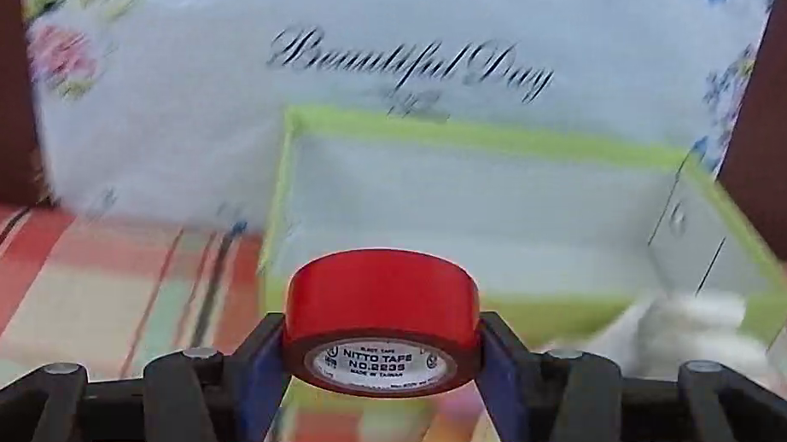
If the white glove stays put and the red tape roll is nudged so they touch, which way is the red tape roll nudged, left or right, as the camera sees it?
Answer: right
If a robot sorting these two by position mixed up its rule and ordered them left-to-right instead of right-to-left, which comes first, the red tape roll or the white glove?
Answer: the red tape roll
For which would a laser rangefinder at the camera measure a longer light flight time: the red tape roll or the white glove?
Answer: the white glove
